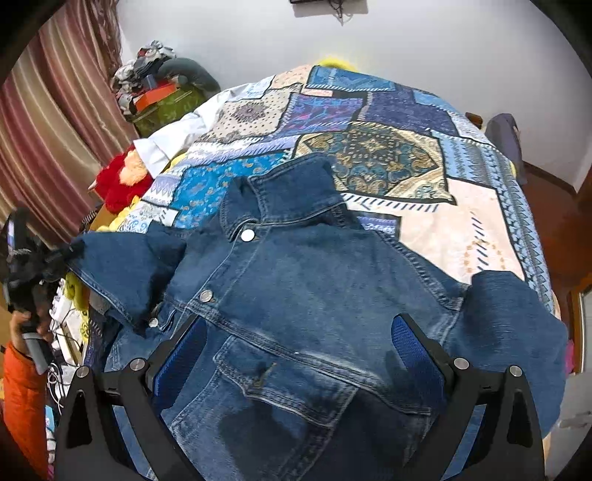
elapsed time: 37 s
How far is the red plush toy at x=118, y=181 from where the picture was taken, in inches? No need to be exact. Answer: Looks like 20 in.
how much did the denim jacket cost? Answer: Can't tell the jacket's price from the photo.
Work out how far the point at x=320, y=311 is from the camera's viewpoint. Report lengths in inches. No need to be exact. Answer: 8 in.
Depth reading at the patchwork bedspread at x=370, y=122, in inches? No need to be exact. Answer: The camera is 14 in from the patchwork bedspread at x=370, y=122.
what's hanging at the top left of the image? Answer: A striped curtain.
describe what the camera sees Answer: A blue denim jacket is laid out on a bed with a patchwork cover, with gripper fingers in the foreground, a second gripper held by a hand at left, and a striped curtain behind.
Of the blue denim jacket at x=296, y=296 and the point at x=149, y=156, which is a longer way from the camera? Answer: The point at x=149, y=156 is farther.
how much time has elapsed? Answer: 37 s
